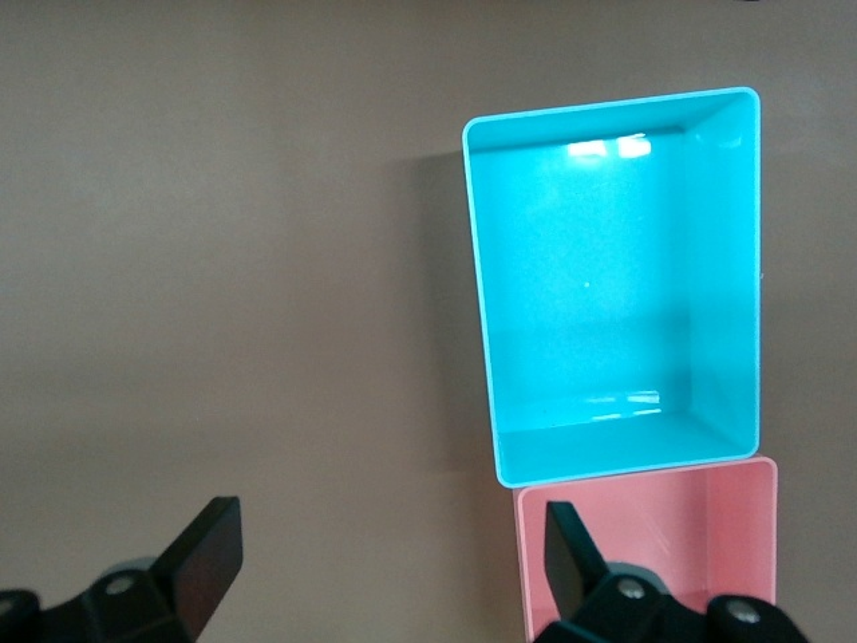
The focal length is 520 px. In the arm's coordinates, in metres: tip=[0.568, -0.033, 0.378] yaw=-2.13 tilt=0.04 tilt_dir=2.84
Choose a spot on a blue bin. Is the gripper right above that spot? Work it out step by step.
Blue bin: at (613, 210)
Where the gripper would land: (414, 324)
Offset right in the image: about 0.205 m
Offset up in the image: about 0.113 m
Image right, in the arm's axes = (cos(yaw), sin(yaw)) = (cos(-2.13), sin(-2.13)) = (-0.531, -0.848)
Image up, in the arm's axes = (-sin(yaw), cos(yaw)) = (0.848, -0.531)
Move = offset right * image right + offset up * image up = 0.205 * (-0.531, -0.848) + 0.113 * (0.848, -0.531) = (-0.013, -0.234) m
New position = tip + move = (0.568, -0.033) + (-0.013, -0.234) = (0.555, -0.267) m
Distance to move = sqrt((-0.013)^2 + (-0.234)^2) = 0.234 m
Lined up (within 0.02 m)? 0.234 >= 0.02, so no
